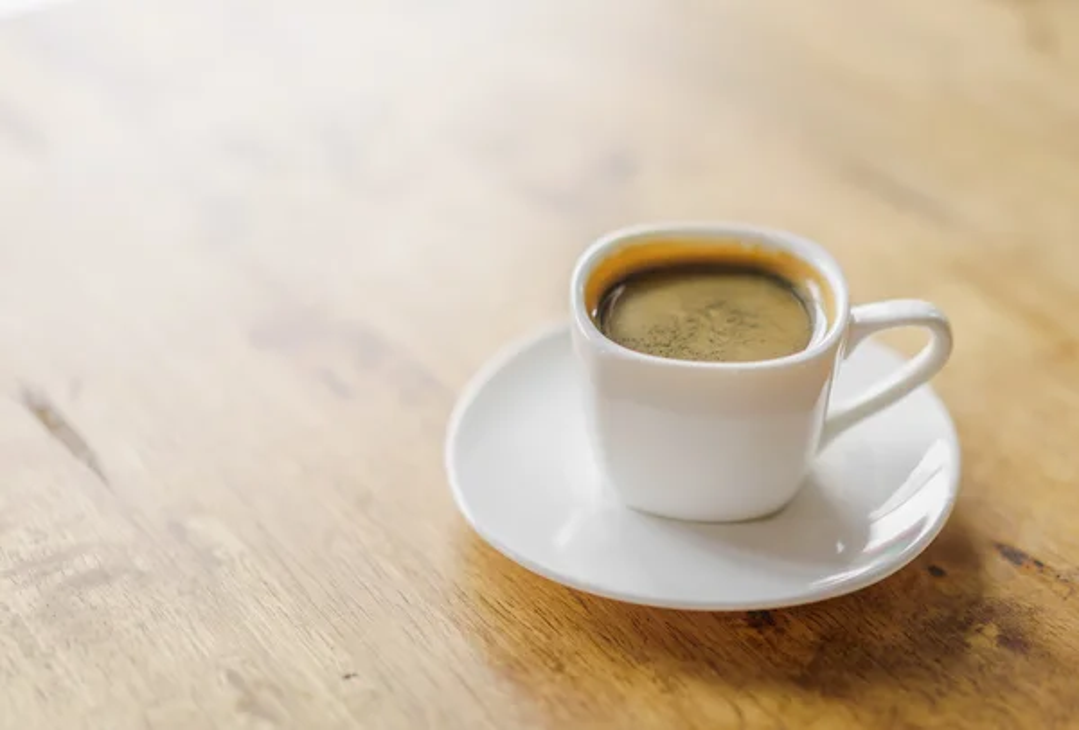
Tell me how far into the scene the point at (98, 344) sits, measured from the camera. [inches] About 21.1 in.
depth from camera for the saucer @ (695, 560)
[inches] About 17.9 in.
I'm trying to figure out if the white coffee cup @ (729, 403) or the point at (276, 126) is closer to the camera. Which? The white coffee cup @ (729, 403).
quick q: the cup rim @ (711, 232) under 10 in from the cam? Nope.
distance camera the point at (556, 58)
[inches] About 26.2 in.
What depth would a depth sensor at the camera report for the point at (355, 169) in inches? About 23.9 in.
